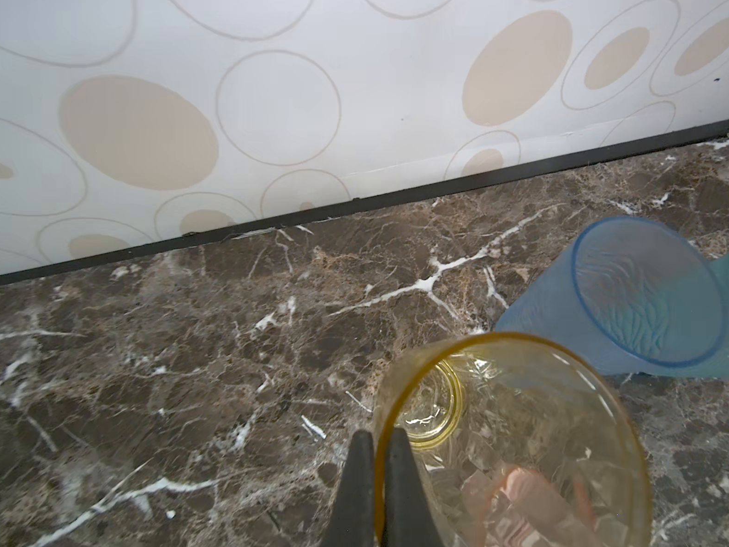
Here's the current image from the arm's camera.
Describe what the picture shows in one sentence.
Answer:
A clear cup with a yellow rim is in front of the camera near a dark gripper tip, with a blue cup and a teal object behind it on a brown marble-patterned surface beside a white wall with beige ovals and circles.
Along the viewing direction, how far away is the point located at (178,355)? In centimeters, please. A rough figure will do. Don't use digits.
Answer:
Twenty-nine centimetres.
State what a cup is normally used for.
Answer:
A cup is normally used for holding and drinking liquids.
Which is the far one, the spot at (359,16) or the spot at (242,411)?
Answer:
The spot at (242,411).
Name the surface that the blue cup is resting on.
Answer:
A brown marble-patterned surface
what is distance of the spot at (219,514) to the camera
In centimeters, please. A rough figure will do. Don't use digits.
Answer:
Twenty-four centimetres.
